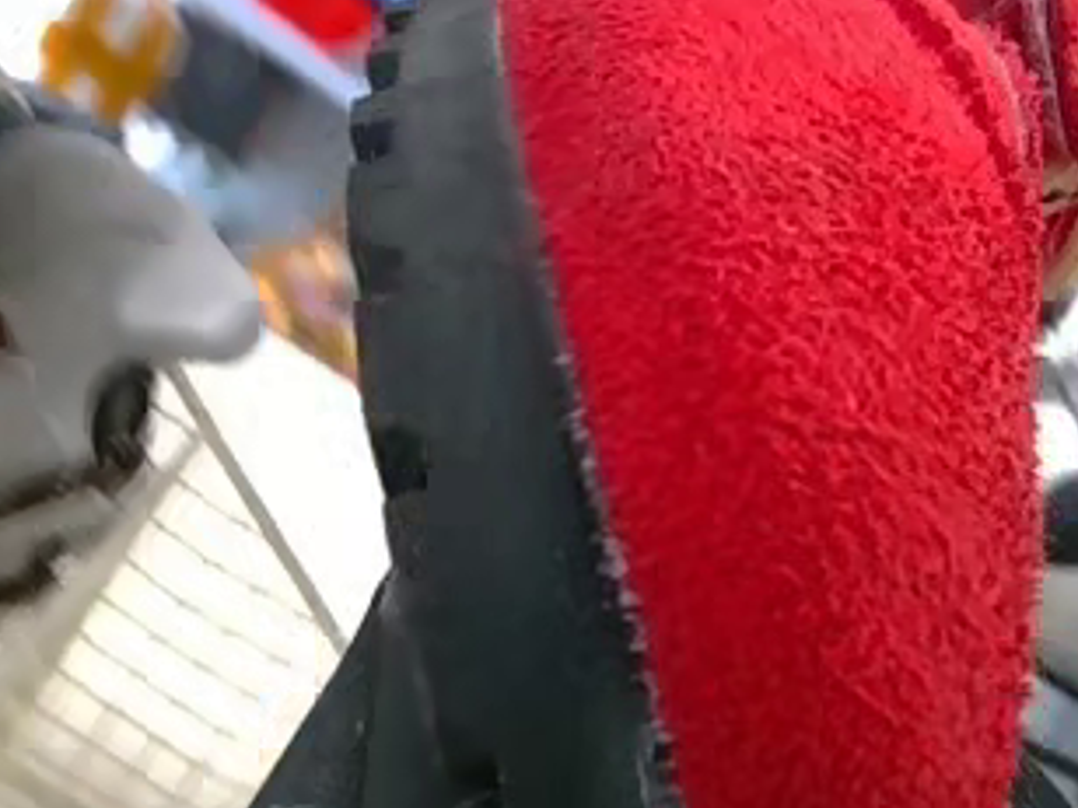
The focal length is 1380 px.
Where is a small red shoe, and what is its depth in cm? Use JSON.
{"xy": [750, 127], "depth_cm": 6.2}
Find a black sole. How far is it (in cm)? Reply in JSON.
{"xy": [558, 757], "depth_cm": 5.8}
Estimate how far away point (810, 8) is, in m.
0.068
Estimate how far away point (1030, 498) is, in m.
0.064
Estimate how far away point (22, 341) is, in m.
0.238
